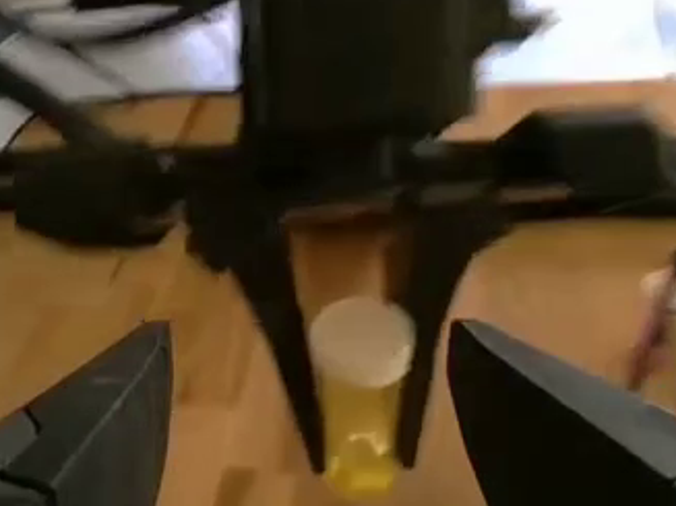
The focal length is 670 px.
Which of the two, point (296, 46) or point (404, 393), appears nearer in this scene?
point (296, 46)

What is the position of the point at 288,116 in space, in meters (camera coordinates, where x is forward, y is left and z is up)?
(0.167, 0.013, 0.034)

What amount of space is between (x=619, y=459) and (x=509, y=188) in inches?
6.16

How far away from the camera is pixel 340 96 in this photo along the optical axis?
0.166 metres

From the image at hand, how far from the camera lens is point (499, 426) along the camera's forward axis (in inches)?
3.67

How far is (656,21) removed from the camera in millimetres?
2294

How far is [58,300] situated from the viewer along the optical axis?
0.504 meters

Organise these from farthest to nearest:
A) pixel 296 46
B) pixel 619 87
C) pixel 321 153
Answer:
pixel 619 87, pixel 321 153, pixel 296 46

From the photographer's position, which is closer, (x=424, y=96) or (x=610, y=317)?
(x=424, y=96)

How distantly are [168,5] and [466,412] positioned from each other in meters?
0.826

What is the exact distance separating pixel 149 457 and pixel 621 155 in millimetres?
178

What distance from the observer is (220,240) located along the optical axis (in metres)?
0.189

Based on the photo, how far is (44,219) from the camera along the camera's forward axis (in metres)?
0.186

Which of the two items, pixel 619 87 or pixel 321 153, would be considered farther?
pixel 619 87

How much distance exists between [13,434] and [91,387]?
13 mm

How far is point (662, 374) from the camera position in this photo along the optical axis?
0.866ft

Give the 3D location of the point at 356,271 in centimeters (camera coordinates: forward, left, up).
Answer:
(49.9, -1.2, -1.3)

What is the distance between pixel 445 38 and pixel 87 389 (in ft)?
0.410

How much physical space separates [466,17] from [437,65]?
0.013 meters

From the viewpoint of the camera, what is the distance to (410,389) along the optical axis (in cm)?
20.5

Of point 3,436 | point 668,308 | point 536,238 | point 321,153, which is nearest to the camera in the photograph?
point 3,436

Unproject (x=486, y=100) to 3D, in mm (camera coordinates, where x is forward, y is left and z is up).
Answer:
(620, -132, 139)

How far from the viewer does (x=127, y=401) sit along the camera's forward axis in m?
0.075
